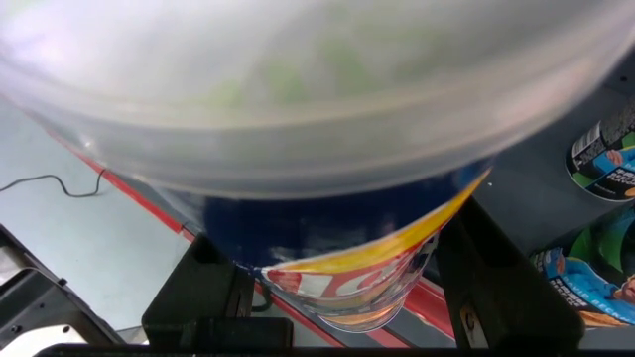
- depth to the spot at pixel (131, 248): 125 cm
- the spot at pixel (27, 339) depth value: 41 cm
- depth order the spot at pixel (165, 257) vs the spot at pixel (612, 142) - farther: The spot at pixel (165, 257)
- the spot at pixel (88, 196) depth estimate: 135 cm
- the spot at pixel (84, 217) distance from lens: 132 cm
